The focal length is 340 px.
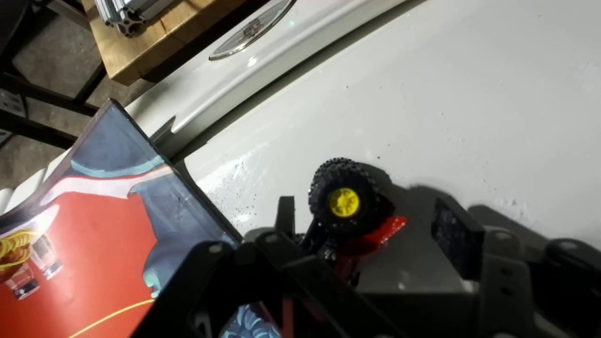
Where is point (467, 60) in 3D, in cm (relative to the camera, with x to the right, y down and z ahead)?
(9.0, -6.1, 18.8)

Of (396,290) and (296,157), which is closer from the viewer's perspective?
(396,290)

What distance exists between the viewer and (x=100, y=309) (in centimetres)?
22.9

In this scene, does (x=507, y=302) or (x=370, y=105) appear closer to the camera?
(x=507, y=302)

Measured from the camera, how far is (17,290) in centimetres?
23.6

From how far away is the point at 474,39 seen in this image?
0.188m

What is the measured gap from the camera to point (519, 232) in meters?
0.172

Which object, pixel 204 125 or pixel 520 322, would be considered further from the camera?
pixel 204 125

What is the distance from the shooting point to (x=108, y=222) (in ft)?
0.785

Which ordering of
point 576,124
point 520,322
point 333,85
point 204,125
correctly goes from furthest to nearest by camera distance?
point 204,125 > point 333,85 > point 576,124 > point 520,322

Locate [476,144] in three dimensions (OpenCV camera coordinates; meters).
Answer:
(0.092, -0.014, 0.182)

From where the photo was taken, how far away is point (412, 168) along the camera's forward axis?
0.191 m

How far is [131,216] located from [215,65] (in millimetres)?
145

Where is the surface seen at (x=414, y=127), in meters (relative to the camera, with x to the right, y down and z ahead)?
(0.062, -0.025, 0.193)

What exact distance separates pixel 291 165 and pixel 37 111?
193.6 centimetres

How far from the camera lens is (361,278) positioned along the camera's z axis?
0.636 feet

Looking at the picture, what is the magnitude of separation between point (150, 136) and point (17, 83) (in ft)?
3.402

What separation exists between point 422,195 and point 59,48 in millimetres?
2052

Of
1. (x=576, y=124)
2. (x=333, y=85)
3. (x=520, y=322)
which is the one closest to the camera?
(x=520, y=322)

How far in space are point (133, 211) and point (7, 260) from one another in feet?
0.322

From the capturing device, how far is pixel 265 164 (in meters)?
0.219

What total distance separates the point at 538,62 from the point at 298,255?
0.532 feet

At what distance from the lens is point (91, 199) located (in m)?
0.246
